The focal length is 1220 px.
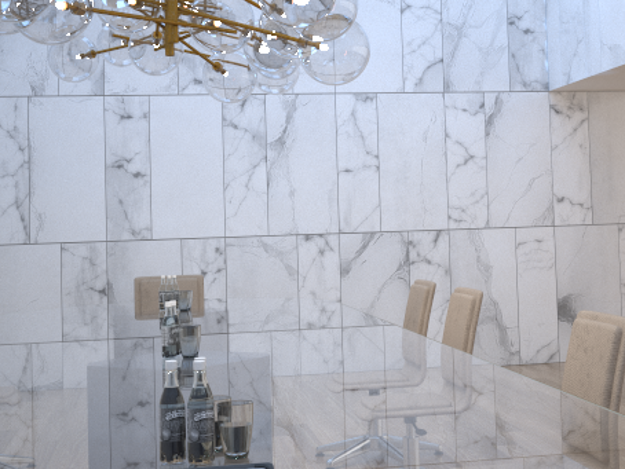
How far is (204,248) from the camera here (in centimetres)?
1073

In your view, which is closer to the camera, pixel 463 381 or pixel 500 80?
pixel 463 381

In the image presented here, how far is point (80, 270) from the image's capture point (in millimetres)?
10607

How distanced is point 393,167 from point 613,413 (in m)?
7.99

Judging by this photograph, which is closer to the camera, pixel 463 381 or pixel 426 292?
pixel 463 381

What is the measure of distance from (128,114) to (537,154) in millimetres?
3687

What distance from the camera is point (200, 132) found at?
10724 mm

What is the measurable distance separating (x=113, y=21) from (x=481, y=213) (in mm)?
6446

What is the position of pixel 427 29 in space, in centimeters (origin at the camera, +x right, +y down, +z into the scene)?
(104, -186, 1097)

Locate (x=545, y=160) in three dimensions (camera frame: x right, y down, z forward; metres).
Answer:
(2.15, -0.68, 11.12)

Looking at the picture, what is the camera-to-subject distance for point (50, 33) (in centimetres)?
414

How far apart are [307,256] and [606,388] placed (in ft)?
23.1

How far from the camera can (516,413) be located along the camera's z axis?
3.09m

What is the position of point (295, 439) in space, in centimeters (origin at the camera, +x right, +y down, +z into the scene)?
(-4, 47, 287)

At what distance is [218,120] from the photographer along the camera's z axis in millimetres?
10742

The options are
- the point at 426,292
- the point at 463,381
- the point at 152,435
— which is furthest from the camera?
the point at 426,292

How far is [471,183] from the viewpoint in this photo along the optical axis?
1103 cm

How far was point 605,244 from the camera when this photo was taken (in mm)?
11191

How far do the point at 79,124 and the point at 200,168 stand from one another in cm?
109

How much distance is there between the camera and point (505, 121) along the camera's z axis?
11069 mm

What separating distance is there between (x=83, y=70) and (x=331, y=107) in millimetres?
4116

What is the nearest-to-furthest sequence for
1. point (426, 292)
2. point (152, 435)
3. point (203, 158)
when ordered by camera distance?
point (152, 435) < point (426, 292) < point (203, 158)

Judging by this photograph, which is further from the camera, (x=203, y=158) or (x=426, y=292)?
(x=203, y=158)
